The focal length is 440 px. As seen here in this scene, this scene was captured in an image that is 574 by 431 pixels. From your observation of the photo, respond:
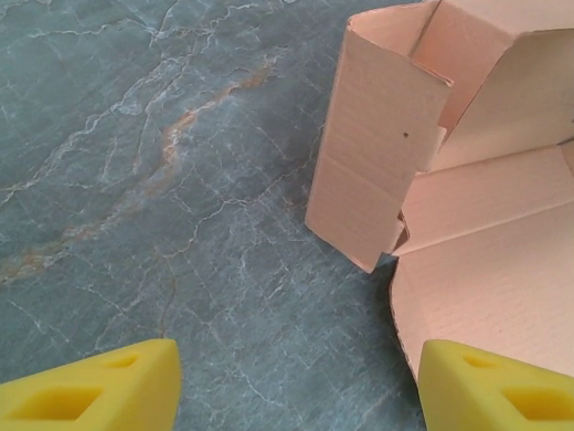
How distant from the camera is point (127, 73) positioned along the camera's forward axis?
0.209 metres

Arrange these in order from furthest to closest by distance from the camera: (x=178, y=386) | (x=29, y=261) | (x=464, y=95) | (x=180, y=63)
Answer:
(x=180, y=63), (x=29, y=261), (x=464, y=95), (x=178, y=386)

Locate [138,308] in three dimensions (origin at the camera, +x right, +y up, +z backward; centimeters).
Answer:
(-6.0, -3.8, -17.7)

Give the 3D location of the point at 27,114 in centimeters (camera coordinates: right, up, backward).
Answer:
(-11.3, 4.4, -18.8)

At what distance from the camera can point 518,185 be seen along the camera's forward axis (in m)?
0.257

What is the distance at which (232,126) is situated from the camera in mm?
217

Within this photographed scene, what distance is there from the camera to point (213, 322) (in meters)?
0.185

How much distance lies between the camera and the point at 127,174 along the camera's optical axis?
193 mm

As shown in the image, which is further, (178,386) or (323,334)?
(323,334)

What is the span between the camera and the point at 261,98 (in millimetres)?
228

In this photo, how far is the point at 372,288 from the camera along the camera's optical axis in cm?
21.2

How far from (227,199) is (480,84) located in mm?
117

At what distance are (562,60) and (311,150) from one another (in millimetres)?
125

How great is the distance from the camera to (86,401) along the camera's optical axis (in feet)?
0.238

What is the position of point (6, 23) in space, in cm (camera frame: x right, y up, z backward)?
(-13.0, 8.9, -19.8)

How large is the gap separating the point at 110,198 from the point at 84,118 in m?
0.040

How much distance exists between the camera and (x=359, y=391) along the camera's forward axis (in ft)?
0.637

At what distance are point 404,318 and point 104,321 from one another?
0.432 ft

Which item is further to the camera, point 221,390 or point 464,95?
point 221,390

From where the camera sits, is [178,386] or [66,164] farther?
[66,164]

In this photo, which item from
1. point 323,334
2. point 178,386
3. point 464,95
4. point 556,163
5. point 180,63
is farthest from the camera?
point 556,163

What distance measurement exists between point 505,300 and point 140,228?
0.189 meters

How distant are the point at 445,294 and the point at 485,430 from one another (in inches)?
6.51
